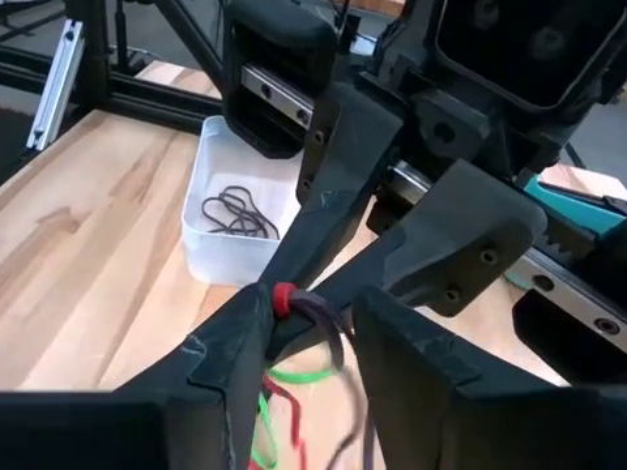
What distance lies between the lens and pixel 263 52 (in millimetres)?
168

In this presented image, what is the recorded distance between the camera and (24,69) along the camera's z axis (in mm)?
536

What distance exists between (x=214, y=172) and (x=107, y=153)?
0.412 feet

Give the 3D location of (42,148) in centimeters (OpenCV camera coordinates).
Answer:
(-30.0, -9.6, 44.3)

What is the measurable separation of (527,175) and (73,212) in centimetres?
38.7

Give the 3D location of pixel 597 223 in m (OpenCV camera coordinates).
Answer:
(0.322, -0.013, 0.509)

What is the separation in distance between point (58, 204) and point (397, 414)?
41.1 centimetres

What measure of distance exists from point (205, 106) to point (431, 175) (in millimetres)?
470

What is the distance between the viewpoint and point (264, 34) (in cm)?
14.9

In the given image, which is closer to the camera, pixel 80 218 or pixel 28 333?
pixel 28 333

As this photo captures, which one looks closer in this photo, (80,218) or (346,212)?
(346,212)

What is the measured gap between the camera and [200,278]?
363mm

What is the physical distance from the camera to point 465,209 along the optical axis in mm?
119

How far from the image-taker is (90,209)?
39.6cm

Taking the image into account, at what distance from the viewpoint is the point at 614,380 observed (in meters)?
0.140

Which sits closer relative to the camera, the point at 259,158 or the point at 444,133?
the point at 444,133

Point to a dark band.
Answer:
(320, 315)

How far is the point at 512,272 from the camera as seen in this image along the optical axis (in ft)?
0.463
